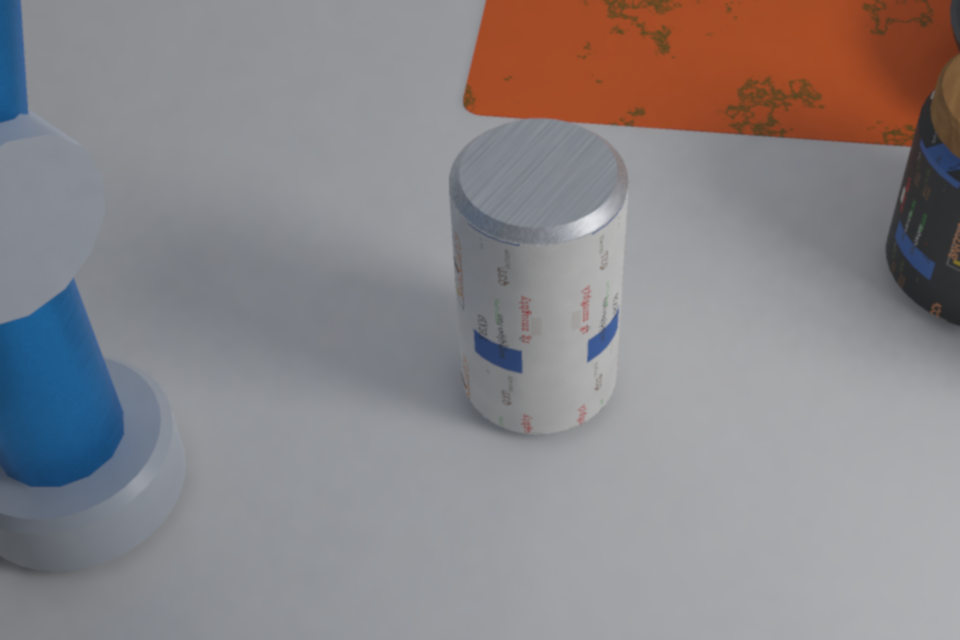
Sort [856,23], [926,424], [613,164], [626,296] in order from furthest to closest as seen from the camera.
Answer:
[856,23]
[626,296]
[926,424]
[613,164]

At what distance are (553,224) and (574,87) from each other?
250 mm

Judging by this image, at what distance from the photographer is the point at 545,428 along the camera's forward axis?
0.584 metres

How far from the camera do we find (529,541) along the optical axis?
1.832 feet

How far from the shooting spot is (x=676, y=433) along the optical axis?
1.936 ft

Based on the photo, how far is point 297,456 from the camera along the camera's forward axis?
0.589m

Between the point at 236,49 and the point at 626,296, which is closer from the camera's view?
the point at 626,296

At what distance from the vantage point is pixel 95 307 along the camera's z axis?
0.647m

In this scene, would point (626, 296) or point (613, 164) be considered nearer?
point (613, 164)

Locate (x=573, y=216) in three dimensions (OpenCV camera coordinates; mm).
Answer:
(33, -37, 503)

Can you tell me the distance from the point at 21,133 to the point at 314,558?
8.36 inches

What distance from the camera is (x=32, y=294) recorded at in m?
0.456

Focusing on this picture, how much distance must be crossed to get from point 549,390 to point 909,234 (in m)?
0.175

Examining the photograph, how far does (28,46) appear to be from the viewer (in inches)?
30.45

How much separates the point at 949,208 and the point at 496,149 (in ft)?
0.631

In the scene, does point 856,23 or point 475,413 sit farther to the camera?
point 856,23

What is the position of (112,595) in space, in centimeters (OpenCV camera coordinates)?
(-14.2, 10.6, 54.9)

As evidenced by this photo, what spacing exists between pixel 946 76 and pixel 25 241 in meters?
0.365

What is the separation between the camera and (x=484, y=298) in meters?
0.534

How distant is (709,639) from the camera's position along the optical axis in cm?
52.8

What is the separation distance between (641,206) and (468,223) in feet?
0.613

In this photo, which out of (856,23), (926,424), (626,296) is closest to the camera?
(926,424)

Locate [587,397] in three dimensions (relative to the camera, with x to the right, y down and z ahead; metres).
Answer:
(0.044, 0.032, 0.577)
